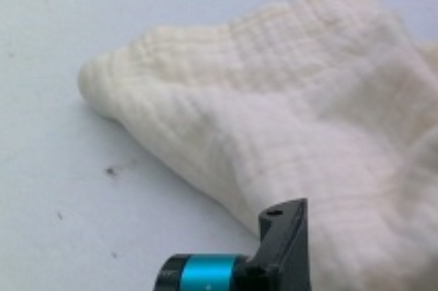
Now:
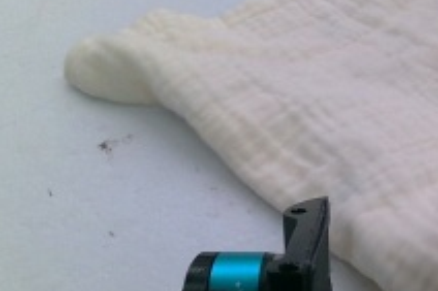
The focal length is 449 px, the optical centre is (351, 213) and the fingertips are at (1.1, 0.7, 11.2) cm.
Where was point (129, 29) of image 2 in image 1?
[125, 52]
